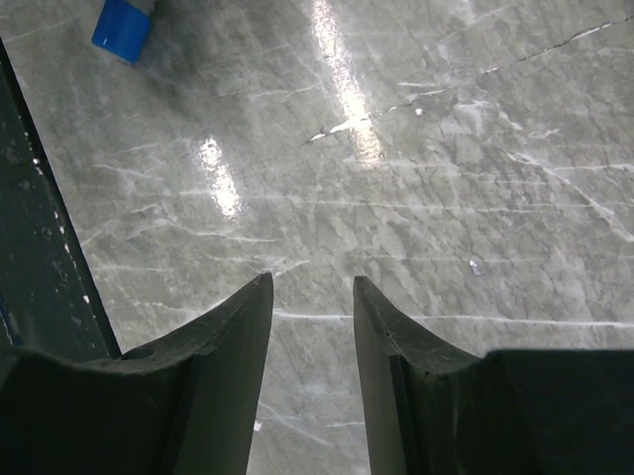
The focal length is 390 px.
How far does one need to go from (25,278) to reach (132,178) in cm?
10.6

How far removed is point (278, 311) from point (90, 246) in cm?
14.2

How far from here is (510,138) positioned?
0.853ft

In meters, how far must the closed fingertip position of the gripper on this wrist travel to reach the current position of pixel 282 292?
0.124

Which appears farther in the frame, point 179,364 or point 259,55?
point 259,55

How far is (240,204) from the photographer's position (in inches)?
10.60

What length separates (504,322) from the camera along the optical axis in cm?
26.4

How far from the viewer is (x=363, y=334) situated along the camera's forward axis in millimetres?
108

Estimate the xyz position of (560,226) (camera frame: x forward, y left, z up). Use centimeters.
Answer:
(26.0, -15.9, 0.6)

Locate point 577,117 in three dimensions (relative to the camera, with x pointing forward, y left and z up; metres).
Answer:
(0.258, -0.169, 0.079)

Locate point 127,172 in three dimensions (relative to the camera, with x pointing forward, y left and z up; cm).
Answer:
(27.2, 13.9, 4.4)

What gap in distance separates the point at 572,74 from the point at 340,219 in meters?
0.182

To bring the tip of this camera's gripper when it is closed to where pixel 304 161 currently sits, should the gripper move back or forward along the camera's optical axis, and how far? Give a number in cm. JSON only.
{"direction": "forward", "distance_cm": 11.7}

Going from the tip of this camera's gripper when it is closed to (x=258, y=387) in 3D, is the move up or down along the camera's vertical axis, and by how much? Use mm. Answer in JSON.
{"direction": "down", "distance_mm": 31}

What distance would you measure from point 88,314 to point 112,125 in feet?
0.444

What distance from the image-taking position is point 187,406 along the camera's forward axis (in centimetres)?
6.2

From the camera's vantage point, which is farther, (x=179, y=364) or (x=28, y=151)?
(x=28, y=151)

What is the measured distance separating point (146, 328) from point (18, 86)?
194mm

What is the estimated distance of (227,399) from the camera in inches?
3.35

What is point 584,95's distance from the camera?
0.257 meters

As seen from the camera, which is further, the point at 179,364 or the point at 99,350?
the point at 99,350

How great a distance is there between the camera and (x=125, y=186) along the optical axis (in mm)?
273

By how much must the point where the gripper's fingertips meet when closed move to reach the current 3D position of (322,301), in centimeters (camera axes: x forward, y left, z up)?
(11.9, -0.4, -2.7)

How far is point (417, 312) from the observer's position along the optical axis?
0.266 metres

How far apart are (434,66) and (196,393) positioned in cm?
25.9
